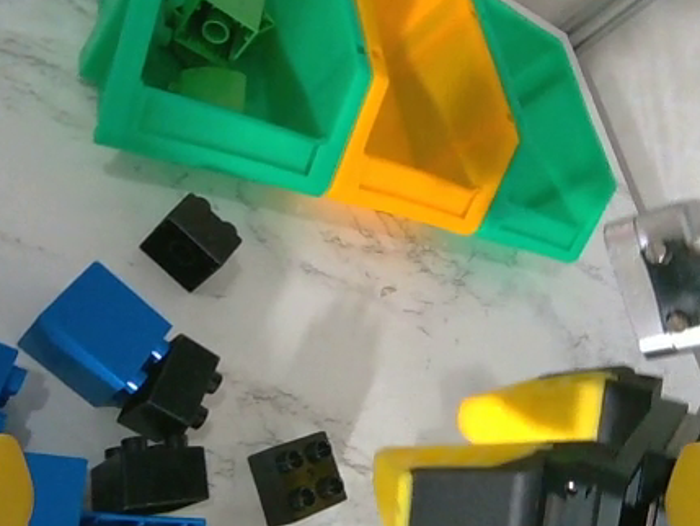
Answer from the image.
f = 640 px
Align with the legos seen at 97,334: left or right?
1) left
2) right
1
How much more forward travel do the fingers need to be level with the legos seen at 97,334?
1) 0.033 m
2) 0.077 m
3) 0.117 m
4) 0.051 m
3
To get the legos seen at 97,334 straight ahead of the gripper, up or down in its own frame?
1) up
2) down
2
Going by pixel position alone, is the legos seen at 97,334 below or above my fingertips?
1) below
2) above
2
